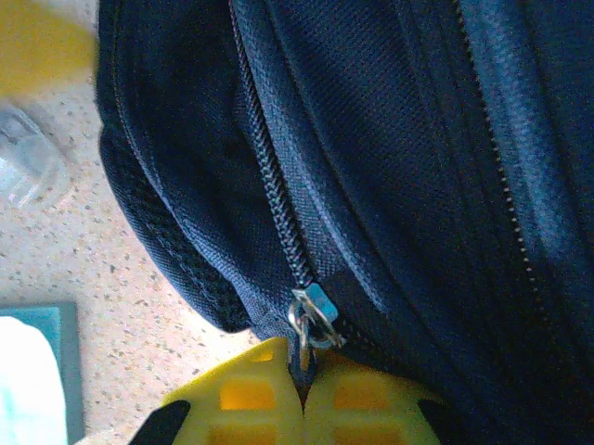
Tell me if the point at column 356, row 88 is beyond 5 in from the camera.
Nope
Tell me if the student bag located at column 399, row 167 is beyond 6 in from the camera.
Nope
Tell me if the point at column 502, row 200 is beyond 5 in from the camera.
Nope
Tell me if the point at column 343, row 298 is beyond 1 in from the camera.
Yep
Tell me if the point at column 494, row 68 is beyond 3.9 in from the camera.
Nope
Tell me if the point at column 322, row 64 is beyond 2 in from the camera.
Yep
